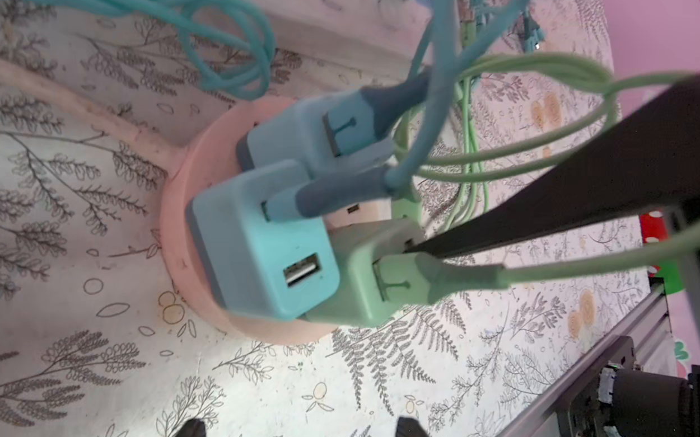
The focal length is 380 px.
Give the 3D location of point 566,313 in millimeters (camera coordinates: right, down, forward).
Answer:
(214, 91, 409)

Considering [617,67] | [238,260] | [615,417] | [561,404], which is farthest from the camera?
[617,67]

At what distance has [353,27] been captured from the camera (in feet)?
0.643

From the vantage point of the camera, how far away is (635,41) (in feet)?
2.082

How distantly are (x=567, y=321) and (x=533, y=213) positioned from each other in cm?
36.6

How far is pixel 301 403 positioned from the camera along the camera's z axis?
0.187 m

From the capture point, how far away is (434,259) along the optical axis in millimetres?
115

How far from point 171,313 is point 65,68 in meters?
0.098

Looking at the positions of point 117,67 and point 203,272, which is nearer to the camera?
point 203,272

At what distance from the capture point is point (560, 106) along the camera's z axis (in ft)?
1.484

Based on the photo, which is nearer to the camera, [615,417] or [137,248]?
[137,248]

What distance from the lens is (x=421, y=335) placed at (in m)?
0.255

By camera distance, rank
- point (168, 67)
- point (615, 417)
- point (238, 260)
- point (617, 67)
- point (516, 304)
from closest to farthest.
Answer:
1. point (238, 260)
2. point (168, 67)
3. point (516, 304)
4. point (615, 417)
5. point (617, 67)

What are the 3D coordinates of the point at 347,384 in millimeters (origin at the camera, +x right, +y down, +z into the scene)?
(-3, 87, 209)

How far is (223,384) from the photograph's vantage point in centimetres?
16.1

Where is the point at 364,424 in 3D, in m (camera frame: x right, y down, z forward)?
(0.006, 0.110, 0.214)

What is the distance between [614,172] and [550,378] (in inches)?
13.47

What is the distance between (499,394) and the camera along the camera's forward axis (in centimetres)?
31.1

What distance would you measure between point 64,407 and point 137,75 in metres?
0.122

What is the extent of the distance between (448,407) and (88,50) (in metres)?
0.281

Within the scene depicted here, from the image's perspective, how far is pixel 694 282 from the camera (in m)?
0.117

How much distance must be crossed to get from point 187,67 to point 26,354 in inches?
4.87
